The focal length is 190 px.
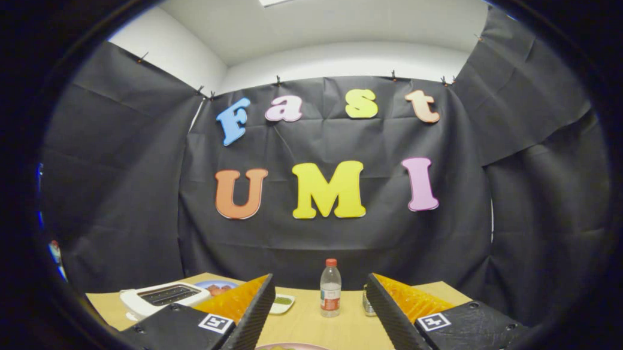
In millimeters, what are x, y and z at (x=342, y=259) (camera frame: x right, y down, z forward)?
(144, 457, 824)

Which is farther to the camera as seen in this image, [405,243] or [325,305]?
[405,243]

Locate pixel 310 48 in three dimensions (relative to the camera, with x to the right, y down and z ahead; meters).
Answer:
(-0.052, -1.456, 1.513)

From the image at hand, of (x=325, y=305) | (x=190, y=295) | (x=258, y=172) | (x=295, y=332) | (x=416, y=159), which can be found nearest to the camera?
(x=190, y=295)

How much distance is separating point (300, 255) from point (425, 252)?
0.632 m

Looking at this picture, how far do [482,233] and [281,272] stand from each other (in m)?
1.099

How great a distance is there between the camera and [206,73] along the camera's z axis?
144.8cm

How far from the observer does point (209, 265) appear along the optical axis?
2.844ft

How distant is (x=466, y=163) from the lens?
808 mm

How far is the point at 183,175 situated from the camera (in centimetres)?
98.1

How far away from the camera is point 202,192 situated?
981mm

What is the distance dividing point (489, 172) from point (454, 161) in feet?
0.770

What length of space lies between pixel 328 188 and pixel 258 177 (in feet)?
1.263

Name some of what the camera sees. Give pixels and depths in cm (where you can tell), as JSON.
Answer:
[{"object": "white toaster", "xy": [162, 297]}, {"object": "clear plastic bottle", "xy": [330, 288]}, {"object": "patterned plate", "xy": [218, 283], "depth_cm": 63.8}, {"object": "small white dish", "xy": [283, 303], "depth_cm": 53.0}, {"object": "small glass jar", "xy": [368, 304]}]

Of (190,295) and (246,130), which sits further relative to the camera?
(246,130)

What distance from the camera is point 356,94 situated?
43.19 inches

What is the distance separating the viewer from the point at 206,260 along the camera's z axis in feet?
2.866

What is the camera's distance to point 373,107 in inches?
41.46
